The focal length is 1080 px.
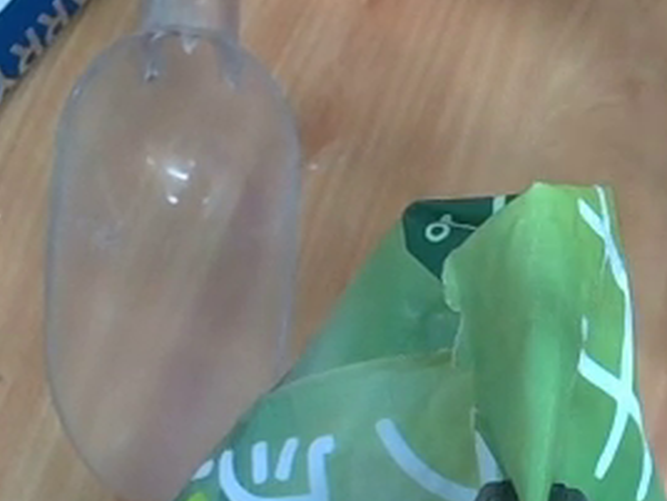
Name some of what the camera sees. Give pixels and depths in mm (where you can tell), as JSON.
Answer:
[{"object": "pouch", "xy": [466, 400], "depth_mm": 153}, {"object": "clear plastic scoop", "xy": [175, 200]}]

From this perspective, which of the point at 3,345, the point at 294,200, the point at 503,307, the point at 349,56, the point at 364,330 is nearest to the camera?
the point at 503,307

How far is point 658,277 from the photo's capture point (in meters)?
0.34

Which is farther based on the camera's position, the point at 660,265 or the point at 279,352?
the point at 660,265

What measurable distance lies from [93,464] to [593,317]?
0.19 m

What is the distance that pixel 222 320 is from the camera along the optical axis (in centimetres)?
31.6

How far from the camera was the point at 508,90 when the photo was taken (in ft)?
1.17

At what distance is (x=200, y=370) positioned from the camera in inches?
12.23

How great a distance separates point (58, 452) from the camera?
0.30m

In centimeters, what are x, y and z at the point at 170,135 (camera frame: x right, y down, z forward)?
(-4.4, -3.2, 32.9)

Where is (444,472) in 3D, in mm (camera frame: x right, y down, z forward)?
(16, 32, 153)

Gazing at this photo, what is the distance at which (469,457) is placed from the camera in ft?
0.49

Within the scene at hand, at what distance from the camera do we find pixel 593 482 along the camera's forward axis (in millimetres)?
140

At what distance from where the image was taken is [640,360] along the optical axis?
1.082ft

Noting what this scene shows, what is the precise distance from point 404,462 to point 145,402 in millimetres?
159

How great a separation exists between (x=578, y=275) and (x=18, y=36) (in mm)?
213

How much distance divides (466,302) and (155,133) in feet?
0.62

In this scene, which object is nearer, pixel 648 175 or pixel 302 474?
pixel 302 474
